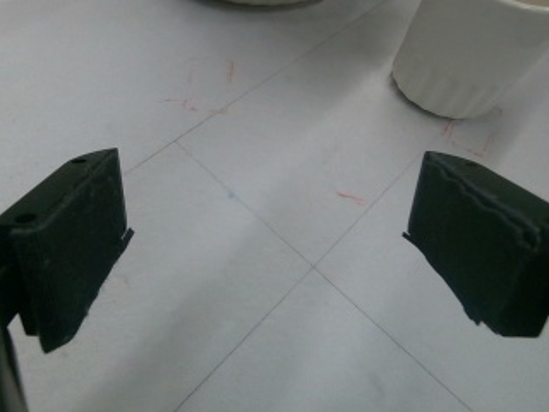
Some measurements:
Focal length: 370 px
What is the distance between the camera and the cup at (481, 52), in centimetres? 17.8
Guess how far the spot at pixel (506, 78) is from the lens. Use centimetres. 19.0
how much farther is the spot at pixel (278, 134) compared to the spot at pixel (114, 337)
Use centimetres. 6.3
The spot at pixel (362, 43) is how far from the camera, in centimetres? 24.6
